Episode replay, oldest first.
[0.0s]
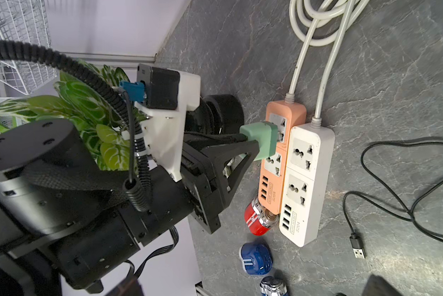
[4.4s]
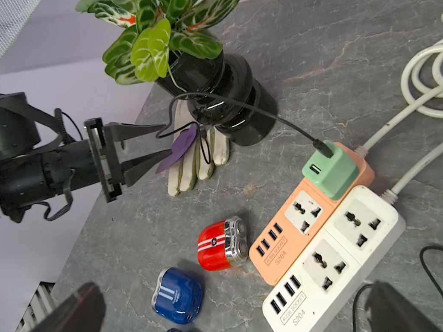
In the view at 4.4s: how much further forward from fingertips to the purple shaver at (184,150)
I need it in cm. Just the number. 38.9
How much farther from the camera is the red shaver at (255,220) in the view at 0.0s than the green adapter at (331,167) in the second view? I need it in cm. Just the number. 14.7
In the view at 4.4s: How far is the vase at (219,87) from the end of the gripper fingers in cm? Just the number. 29.3
